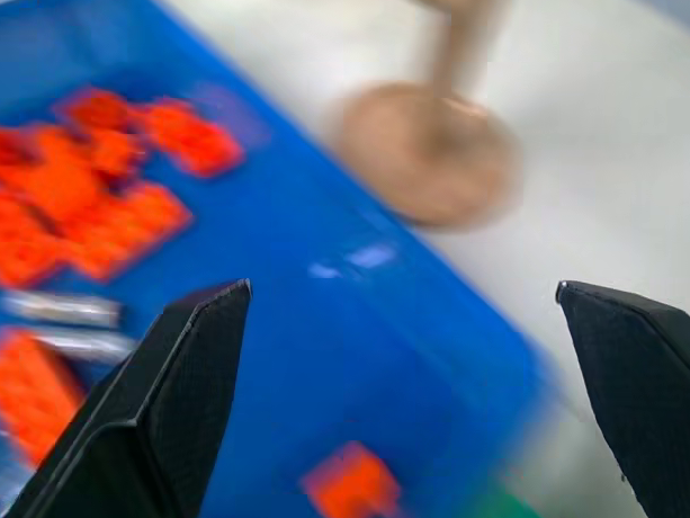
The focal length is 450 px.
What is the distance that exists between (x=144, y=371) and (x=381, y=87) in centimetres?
33.3

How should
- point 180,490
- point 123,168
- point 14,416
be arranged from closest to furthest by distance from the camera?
1. point 180,490
2. point 14,416
3. point 123,168

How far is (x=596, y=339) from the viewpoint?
3.46 inches

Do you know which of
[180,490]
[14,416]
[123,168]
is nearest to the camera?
[180,490]

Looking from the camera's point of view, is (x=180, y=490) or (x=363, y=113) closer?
(x=180, y=490)

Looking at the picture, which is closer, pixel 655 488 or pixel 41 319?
pixel 655 488

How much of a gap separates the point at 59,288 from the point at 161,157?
10.1 centimetres

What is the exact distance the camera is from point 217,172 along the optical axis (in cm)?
27.8

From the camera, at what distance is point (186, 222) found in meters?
0.26

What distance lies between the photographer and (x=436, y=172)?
312 millimetres

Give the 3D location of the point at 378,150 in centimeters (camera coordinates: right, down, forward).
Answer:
(2.4, -7.7, 31.5)

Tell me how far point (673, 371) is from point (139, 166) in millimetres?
284

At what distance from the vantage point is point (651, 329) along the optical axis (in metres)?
0.07

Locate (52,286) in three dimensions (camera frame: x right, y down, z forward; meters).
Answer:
(-0.155, 0.015, 0.230)

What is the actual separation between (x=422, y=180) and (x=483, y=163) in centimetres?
5.7

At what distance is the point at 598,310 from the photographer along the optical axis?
0.09m

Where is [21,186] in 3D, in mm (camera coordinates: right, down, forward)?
(-184, -41, 247)

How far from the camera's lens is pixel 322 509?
0.18 m

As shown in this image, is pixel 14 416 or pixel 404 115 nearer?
pixel 14 416

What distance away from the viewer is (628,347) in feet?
0.25

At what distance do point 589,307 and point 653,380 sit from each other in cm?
2.2

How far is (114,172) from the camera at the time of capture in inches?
10.39

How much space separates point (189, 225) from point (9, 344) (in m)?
0.10
